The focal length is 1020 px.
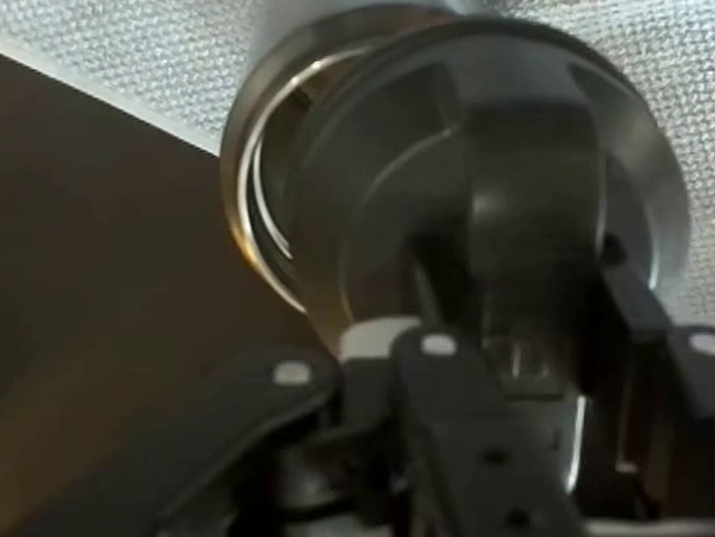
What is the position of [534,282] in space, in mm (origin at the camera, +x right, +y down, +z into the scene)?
(28, 2, 164)

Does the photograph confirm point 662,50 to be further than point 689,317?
No

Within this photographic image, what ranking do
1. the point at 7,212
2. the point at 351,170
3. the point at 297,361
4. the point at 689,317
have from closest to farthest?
the point at 297,361
the point at 351,170
the point at 7,212
the point at 689,317

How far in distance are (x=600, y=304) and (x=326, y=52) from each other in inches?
3.89

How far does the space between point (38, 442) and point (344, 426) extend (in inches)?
16.66

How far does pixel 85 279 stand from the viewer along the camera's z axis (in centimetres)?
47.2

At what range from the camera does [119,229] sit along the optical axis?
46.2cm

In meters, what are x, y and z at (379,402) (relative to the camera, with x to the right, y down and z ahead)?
(0.003, 0.016, 0.125)

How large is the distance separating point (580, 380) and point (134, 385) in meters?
0.36

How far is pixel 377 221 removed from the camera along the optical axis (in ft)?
0.60

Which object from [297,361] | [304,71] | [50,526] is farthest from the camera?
[304,71]

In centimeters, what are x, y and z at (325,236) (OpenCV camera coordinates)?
(-0.6, -0.6, 19.5)

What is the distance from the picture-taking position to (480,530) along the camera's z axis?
89mm

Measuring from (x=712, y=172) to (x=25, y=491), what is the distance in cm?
36.7

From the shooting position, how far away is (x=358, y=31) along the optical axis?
0.23 meters

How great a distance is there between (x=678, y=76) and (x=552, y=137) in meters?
0.30

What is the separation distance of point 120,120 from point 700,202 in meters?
0.26

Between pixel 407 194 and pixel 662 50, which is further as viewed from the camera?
pixel 662 50

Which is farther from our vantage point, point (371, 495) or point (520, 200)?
point (520, 200)

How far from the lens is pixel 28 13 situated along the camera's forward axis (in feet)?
1.38

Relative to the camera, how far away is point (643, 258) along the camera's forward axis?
18.3 cm

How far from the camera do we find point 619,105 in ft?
0.61

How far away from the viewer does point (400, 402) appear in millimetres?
119
